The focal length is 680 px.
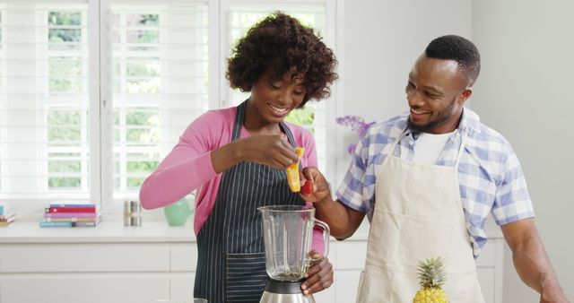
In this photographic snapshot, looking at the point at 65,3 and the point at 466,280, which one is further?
the point at 65,3

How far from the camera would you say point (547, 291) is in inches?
63.6

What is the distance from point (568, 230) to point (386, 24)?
1516 millimetres

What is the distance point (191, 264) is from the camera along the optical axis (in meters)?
3.12

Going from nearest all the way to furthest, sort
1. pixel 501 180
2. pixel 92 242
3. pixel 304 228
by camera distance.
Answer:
pixel 304 228 < pixel 501 180 < pixel 92 242

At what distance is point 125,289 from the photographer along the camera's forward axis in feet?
10.2

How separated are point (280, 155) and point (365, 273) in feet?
1.71

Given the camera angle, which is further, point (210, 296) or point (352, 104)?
point (352, 104)

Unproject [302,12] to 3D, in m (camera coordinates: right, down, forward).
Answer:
(0.08, -0.74, 3.63)

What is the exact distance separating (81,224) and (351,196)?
6.14 ft

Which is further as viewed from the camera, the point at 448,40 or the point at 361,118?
the point at 361,118

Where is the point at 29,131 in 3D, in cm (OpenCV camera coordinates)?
(-137, -11, 358)

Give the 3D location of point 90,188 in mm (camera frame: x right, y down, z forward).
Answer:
(-1039, 196, 3564)

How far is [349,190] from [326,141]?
175cm

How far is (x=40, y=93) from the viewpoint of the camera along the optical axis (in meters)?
3.51

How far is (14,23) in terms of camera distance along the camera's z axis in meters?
3.58

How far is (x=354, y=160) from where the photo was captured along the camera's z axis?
194 cm

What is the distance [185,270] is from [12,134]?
1262 millimetres

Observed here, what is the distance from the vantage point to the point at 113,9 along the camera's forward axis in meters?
3.55

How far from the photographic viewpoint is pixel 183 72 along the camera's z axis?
357 cm

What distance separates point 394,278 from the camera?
1.80 metres

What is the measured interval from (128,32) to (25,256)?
151 cm

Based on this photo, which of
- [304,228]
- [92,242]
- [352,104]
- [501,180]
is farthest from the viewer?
[352,104]
